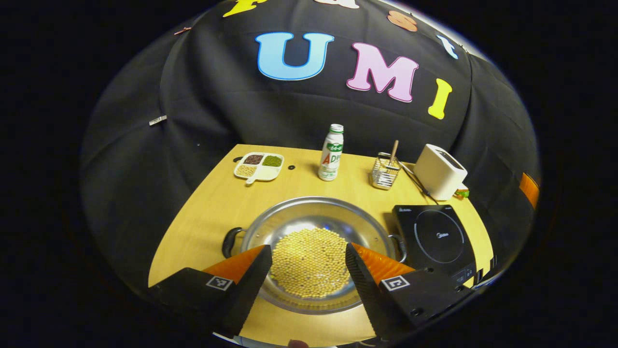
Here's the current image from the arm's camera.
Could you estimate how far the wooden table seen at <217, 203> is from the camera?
37.5 cm

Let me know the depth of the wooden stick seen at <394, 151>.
49.2 cm

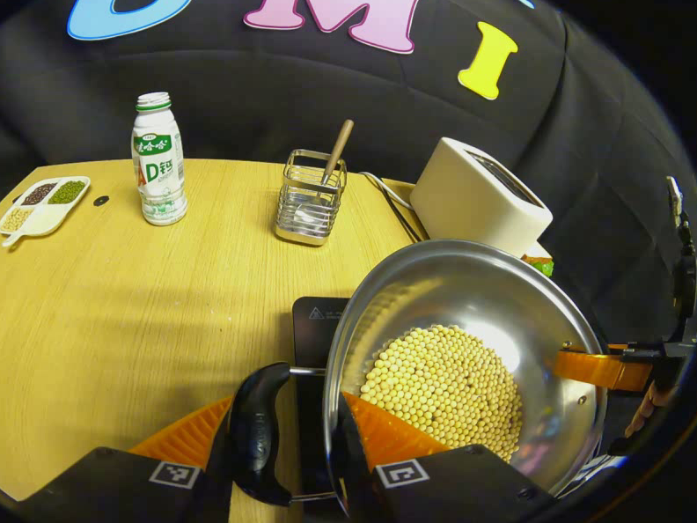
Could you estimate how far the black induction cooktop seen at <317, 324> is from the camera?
22.1 cm

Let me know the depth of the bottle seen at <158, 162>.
25.2 cm

